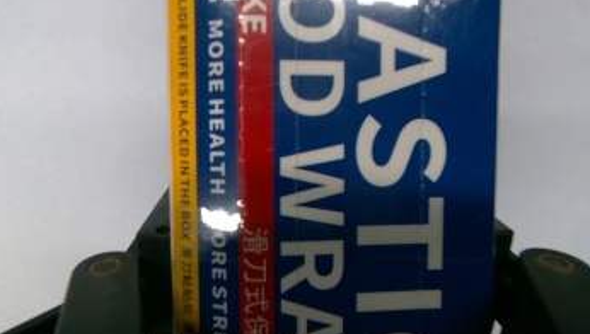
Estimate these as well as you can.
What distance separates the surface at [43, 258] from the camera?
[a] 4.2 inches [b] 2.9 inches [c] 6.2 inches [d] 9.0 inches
c
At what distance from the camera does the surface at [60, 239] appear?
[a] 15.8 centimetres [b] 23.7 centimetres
a
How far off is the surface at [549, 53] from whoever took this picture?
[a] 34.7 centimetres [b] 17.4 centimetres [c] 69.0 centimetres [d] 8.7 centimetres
b
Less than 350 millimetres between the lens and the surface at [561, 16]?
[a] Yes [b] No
a
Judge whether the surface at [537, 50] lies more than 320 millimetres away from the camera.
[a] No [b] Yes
a
